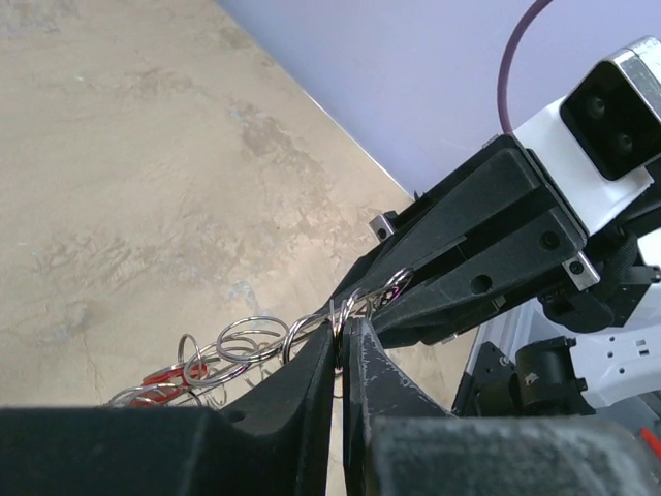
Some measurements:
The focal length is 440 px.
- Estimate depth: the surface at (438,165). Roughly is fine. Spell it out.
- Seventy-two centimetres.
- camera to the surface at (491,154) longer than camera to the surface at (219,333)?
- No.
- Is the surface at (632,255) more distant from the camera than 54 centimetres?
- No.
- what is distance of the surface at (394,58) to the camera
Roughly is fine. Spell it out.
- Sixty-six centimetres.
- Tell me how far into the scene the surface at (414,163) sits, measured from the camera. Roughly is fine. Spell it out.
- Seventy-four centimetres.
- So how far is the surface at (394,58) from the surface at (438,165)? Roughly is fine. Spell it out.
- Eighteen centimetres.
